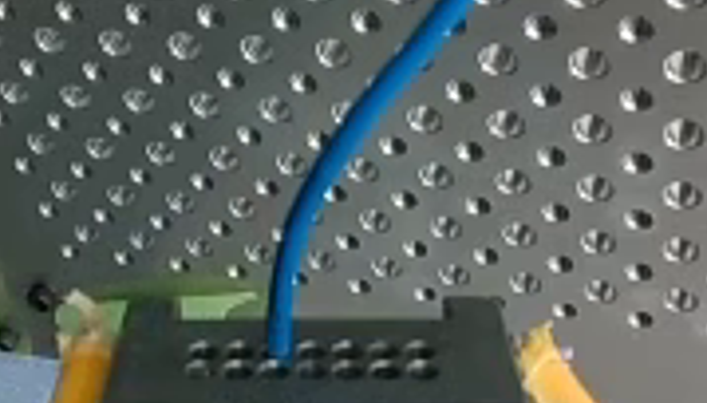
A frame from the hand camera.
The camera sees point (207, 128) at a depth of 12.7 inches.
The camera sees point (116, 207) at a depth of 14.2 inches.
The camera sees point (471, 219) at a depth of 12.6 inches.
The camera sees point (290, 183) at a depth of 13.0 inches.
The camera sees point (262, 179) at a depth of 13.2 inches.
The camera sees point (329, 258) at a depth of 13.9 inches.
